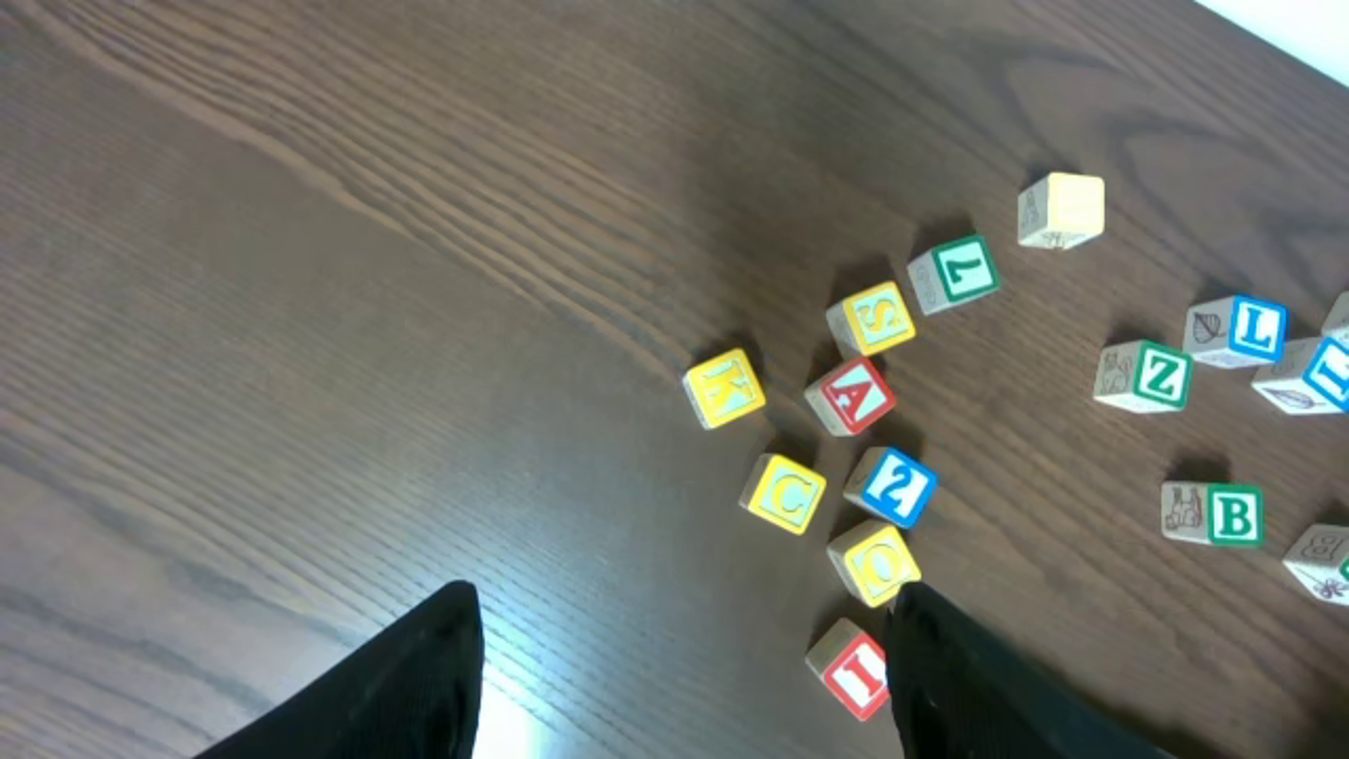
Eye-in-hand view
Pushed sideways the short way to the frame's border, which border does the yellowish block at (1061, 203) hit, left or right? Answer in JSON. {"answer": "right"}
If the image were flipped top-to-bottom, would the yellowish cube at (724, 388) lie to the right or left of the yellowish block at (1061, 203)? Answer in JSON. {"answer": "left"}
